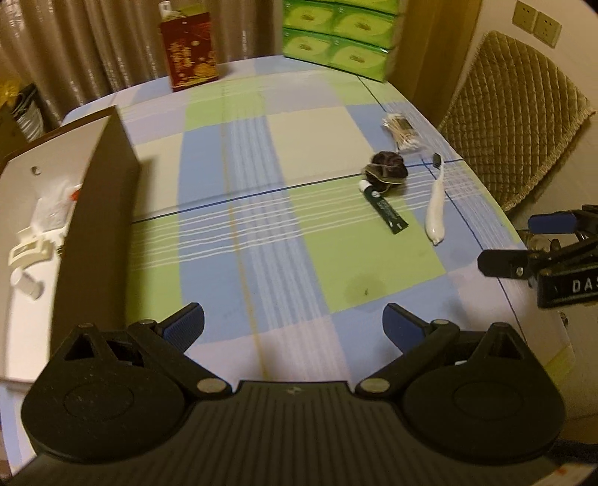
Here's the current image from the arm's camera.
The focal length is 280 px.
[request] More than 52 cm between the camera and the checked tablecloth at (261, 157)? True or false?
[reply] False
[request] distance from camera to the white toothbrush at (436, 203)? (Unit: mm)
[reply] Approx. 330 mm
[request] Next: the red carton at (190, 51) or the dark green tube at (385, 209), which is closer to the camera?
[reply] The dark green tube
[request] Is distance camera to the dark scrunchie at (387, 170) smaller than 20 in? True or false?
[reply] True
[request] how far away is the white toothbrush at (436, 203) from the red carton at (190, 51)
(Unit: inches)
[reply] Approx. 20.7 in
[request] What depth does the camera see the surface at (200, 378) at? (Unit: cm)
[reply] Approx. 6.2 cm
